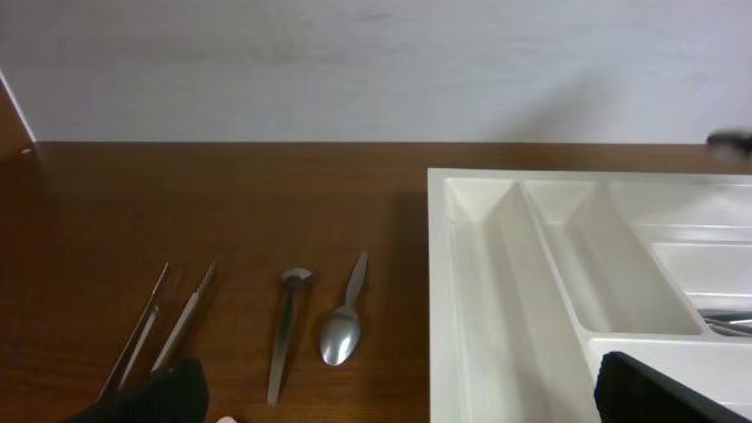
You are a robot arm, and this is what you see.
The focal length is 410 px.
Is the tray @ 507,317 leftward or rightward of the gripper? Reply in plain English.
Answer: right
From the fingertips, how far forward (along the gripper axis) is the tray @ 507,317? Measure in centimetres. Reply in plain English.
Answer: The tray @ 507,317 is 19.9 centimetres ahead.
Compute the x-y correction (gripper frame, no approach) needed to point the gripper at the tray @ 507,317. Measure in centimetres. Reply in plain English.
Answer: You'd move 8.3 centimetres to the right and 13.9 centimetres down.
